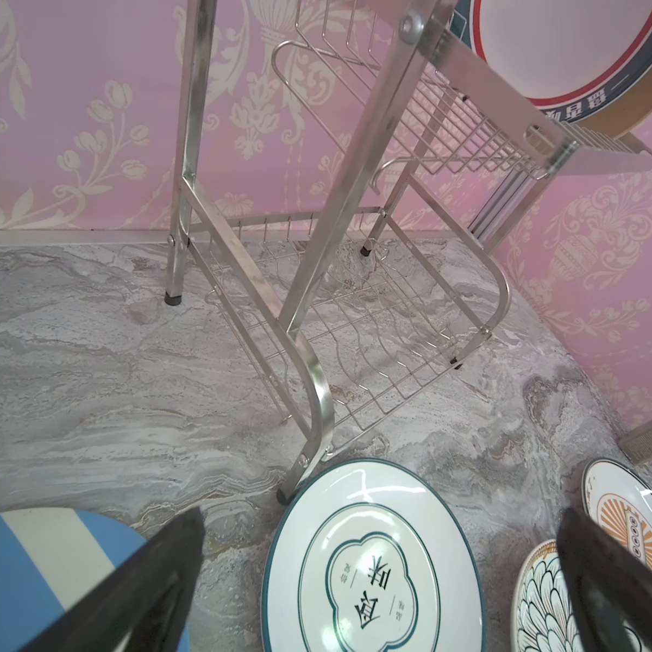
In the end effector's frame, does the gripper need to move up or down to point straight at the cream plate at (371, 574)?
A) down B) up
A
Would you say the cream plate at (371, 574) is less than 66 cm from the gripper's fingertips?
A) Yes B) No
A
